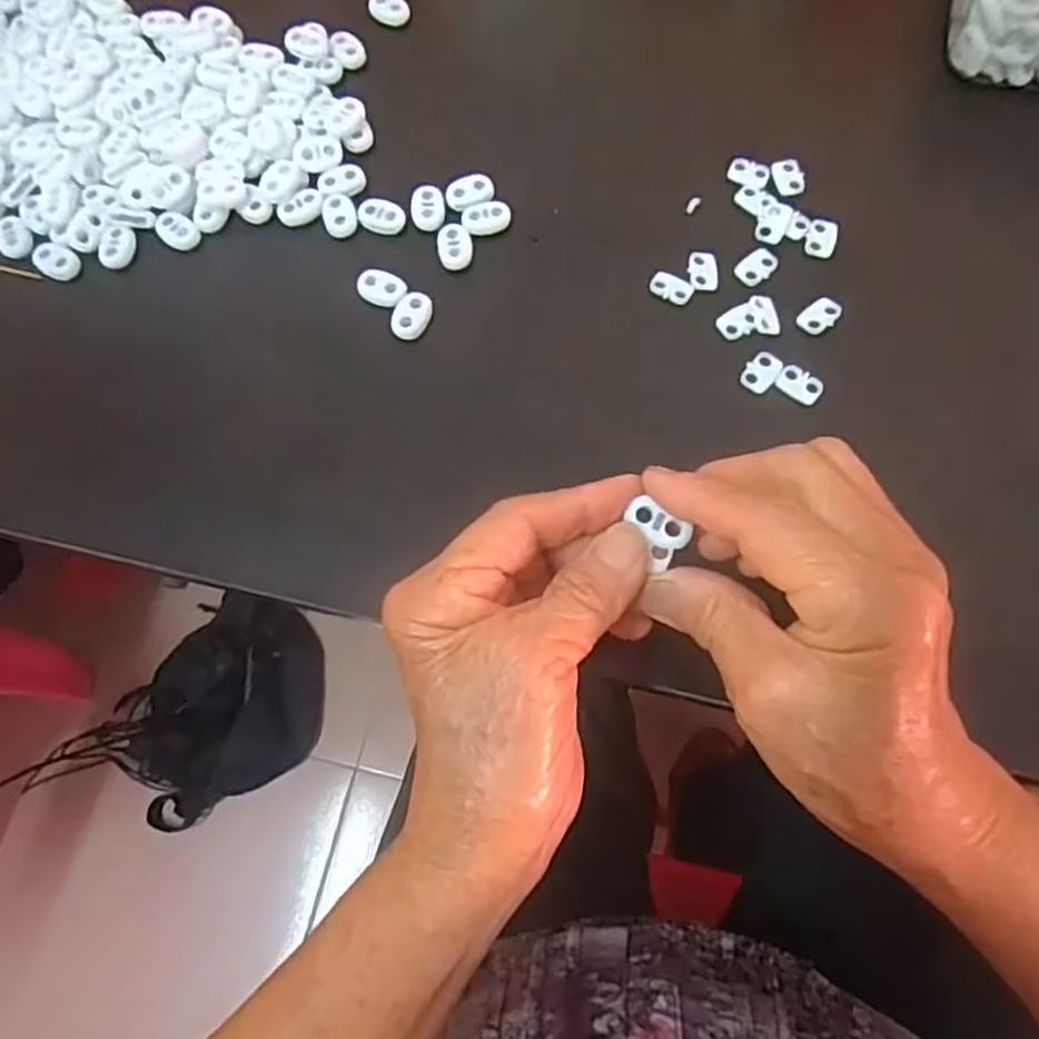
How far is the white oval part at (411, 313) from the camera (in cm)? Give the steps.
Edge pixels: (411, 291), (411, 342)
Physical size ≈ 2.2 cm
Apparent size = 342 - 291 = 51 px
Focal length ≈ 760 px
Distance from the camera = focal length · physical size / apparent size = 760 · 2.2 / 51 = 32.8 cm
